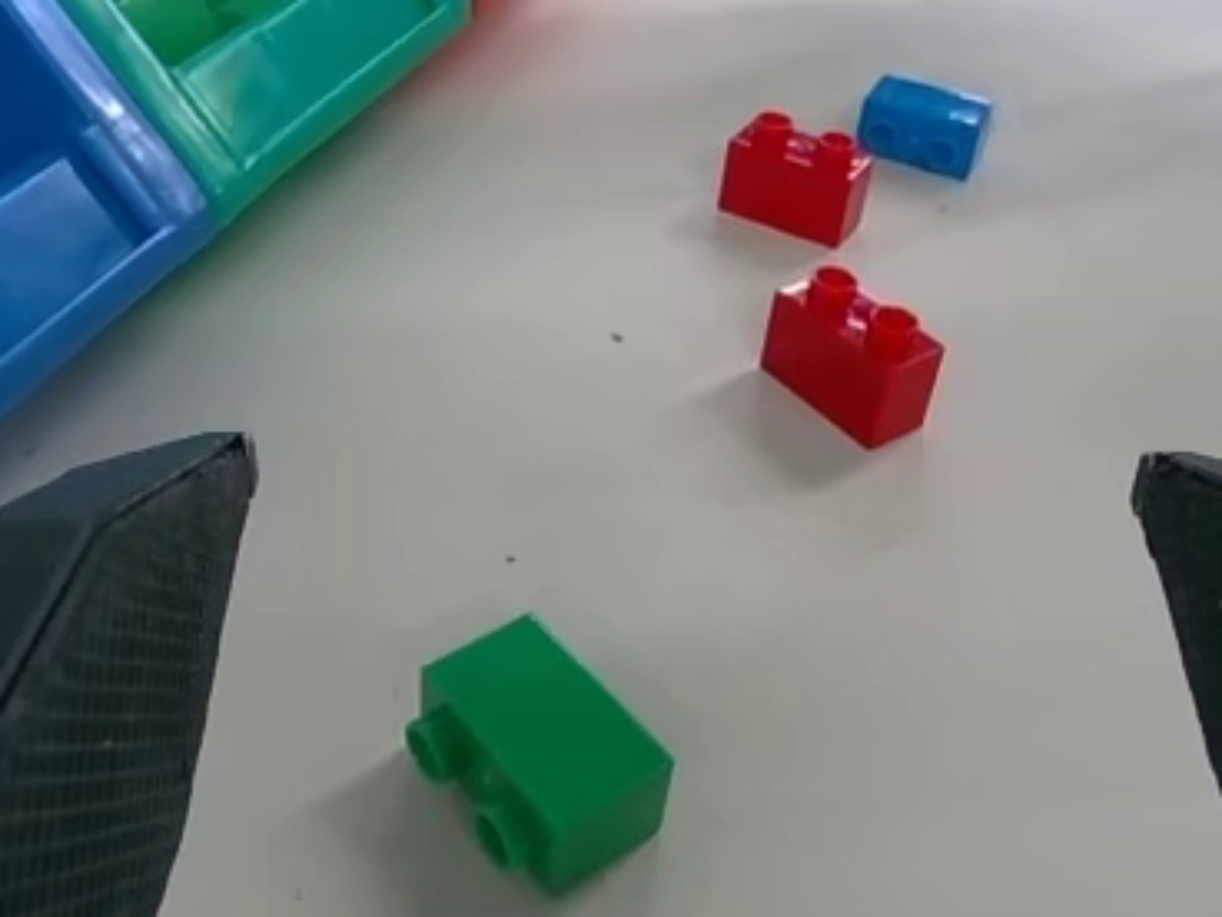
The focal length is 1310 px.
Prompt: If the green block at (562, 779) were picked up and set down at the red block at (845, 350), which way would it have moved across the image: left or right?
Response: Right

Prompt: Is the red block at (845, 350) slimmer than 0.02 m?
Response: No

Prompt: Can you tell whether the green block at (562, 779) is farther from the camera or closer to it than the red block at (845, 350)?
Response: Closer

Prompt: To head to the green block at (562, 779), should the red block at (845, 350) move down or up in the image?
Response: Down

